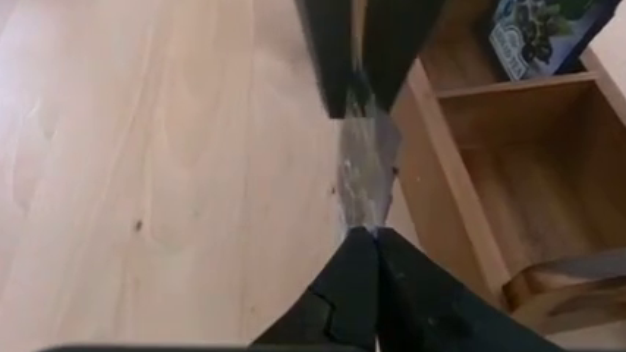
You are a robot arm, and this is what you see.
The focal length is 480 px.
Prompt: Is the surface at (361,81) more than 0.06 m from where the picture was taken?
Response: Yes

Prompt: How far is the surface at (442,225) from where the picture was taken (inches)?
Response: Approx. 6.8 in

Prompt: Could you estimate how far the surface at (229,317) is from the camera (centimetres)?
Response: Approx. 18.1 cm

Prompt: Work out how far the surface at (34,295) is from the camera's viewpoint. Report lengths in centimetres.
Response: Approx. 18.5 cm

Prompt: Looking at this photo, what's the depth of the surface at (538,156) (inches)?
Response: Approx. 8.4 in

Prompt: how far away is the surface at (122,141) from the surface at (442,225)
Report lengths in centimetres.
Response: Approx. 15.2 cm

